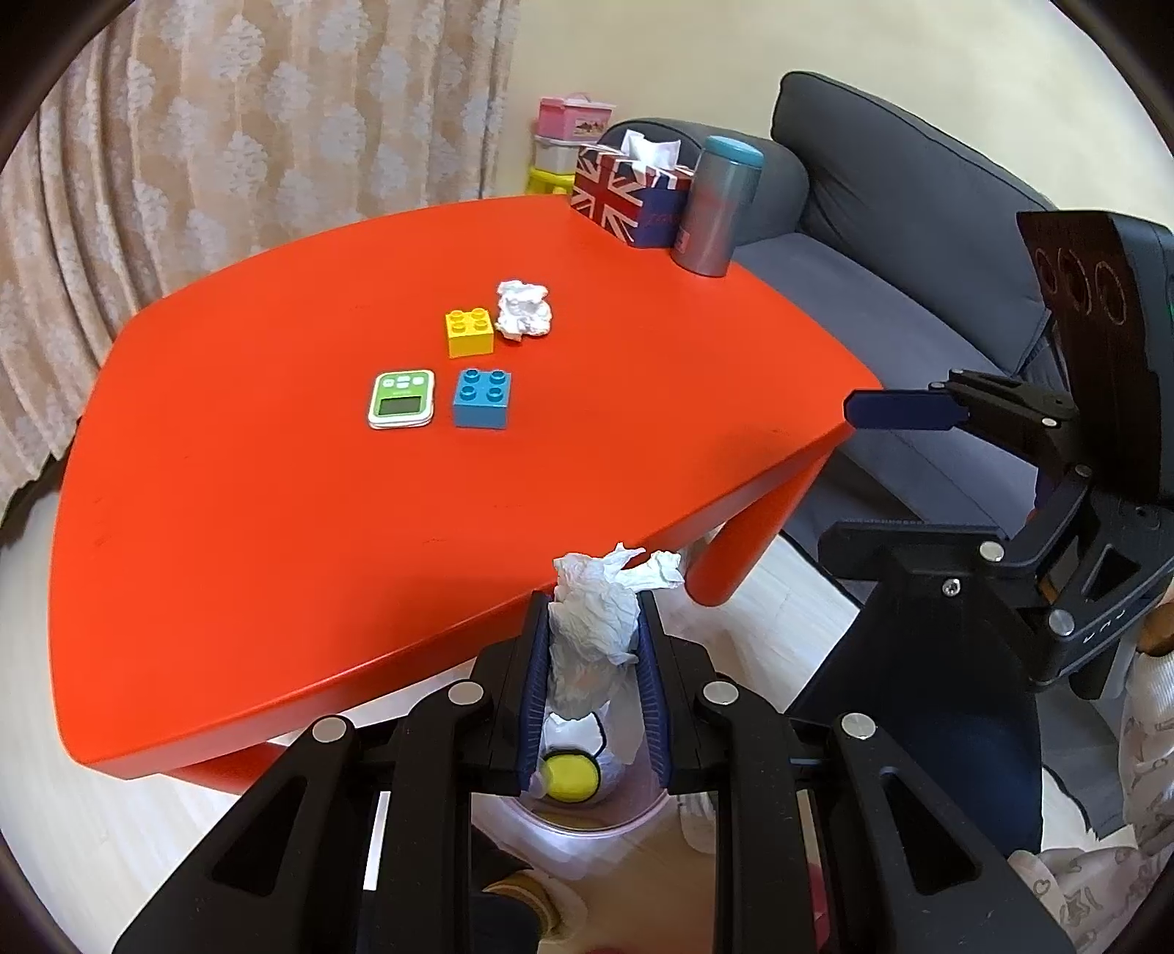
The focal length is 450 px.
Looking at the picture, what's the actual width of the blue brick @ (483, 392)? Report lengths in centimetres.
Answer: My estimate is 3.2 cm.
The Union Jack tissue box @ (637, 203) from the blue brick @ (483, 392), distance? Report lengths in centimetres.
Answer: ~33.3 cm
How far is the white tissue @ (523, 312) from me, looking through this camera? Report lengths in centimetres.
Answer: About 30.3 cm.
